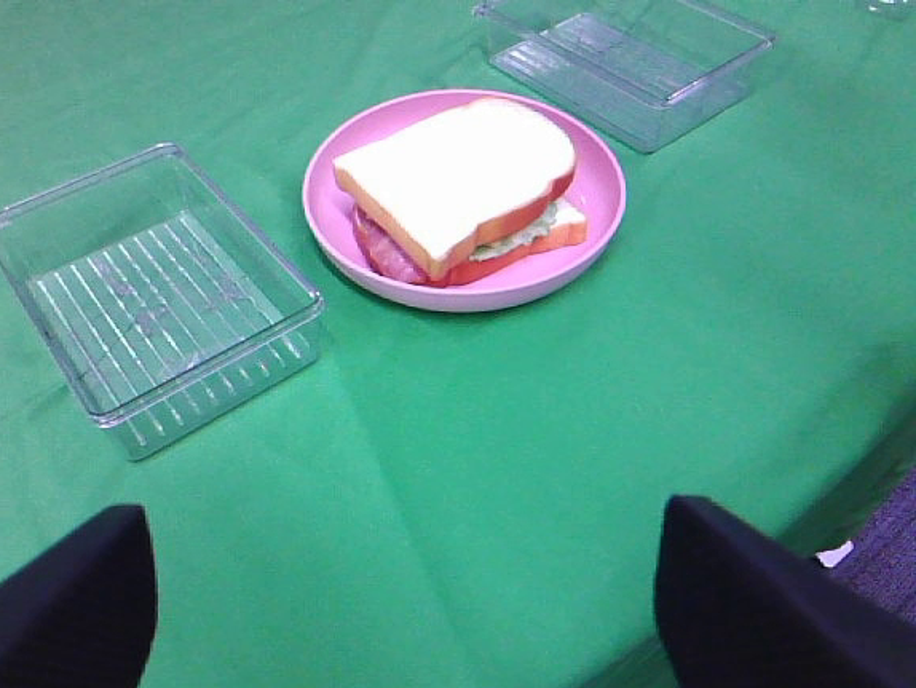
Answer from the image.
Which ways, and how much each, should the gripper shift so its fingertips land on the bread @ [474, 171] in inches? Right: 2.0 in / up: 0.0 in / forward: 15.6 in.
